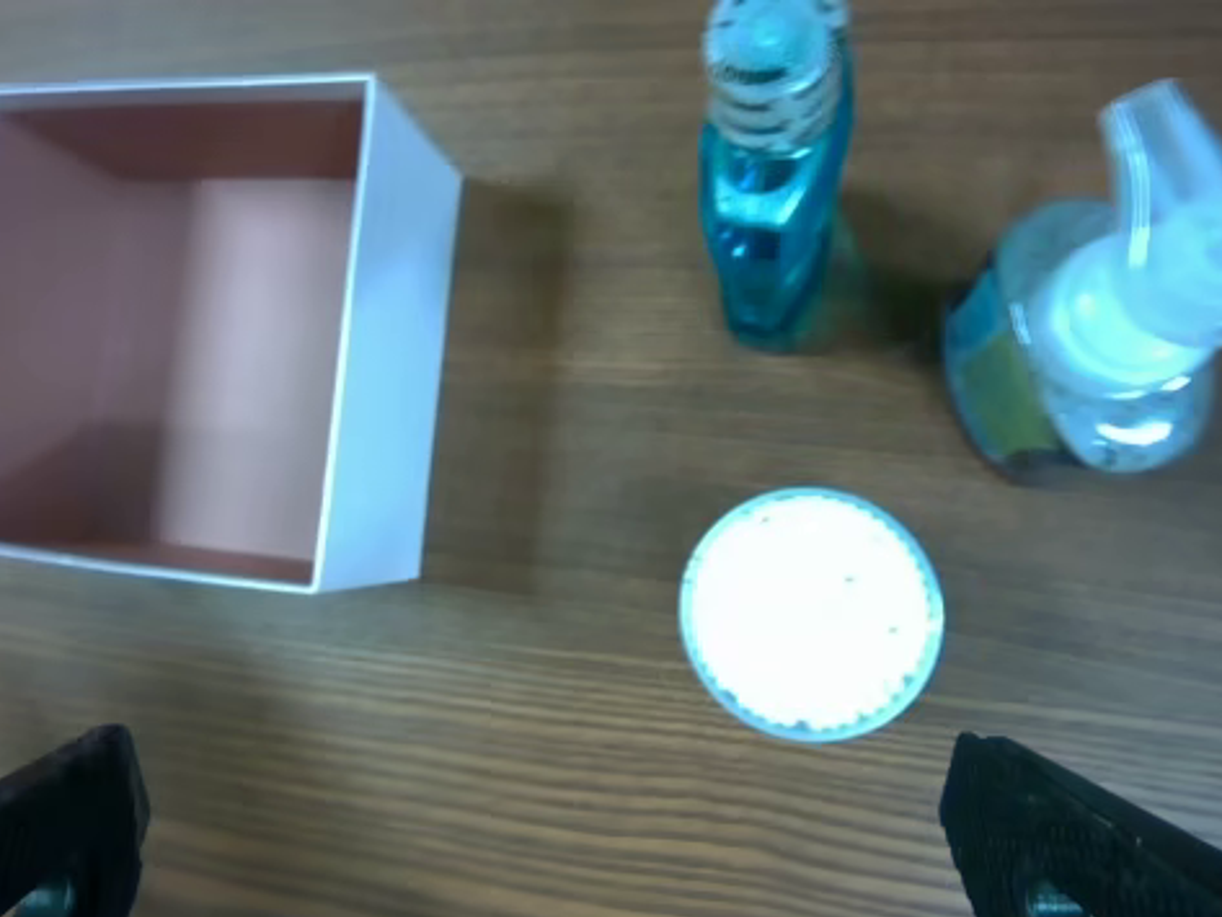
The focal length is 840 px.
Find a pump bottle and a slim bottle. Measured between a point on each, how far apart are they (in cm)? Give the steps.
Pump bottle: pixel (1130, 298), depth ≈ 19.0 cm
Slim bottle: pixel (776, 179), depth ≈ 22.1 cm
Difference in the image plane ≈ 8.2 cm
Depth difference = 22.1 − 19.0 = 3.1 cm
Straight-line distance = √(difference in the image plane² + depth difference²) = √(8.2² + 3.1²) = 8.8 cm
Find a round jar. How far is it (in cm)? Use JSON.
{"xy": [809, 616], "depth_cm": 27.2}
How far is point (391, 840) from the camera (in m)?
0.38
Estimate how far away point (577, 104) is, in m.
0.39
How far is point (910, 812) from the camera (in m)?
0.33
